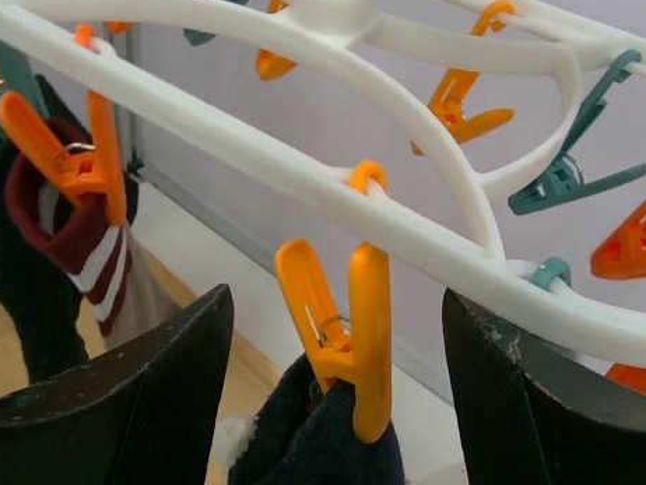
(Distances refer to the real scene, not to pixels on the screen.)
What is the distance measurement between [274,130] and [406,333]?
28.7 centimetres

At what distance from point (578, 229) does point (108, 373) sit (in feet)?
1.48

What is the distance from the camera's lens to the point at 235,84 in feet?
2.01

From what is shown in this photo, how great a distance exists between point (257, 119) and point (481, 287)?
0.54 metres

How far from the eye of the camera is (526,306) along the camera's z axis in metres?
0.11

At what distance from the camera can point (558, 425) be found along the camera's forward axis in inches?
2.73

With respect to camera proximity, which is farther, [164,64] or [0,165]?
[164,64]

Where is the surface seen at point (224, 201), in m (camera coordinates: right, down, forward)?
(-0.132, -0.055, 0.742)

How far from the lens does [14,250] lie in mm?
224

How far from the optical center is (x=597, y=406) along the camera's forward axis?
0.07m

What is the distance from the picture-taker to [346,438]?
0.495 feet

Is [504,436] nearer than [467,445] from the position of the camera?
Yes

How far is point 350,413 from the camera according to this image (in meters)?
0.15

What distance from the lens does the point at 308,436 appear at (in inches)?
5.95

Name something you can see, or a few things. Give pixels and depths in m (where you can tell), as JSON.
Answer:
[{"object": "dark sock", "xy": [315, 475], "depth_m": 0.155}, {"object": "orange clothespin", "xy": [357, 329]}]

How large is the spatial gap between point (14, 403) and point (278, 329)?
0.58 m

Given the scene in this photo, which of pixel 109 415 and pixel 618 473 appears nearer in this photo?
pixel 618 473

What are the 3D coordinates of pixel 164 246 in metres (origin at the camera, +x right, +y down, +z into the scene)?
(-0.198, 0.005, 0.698)
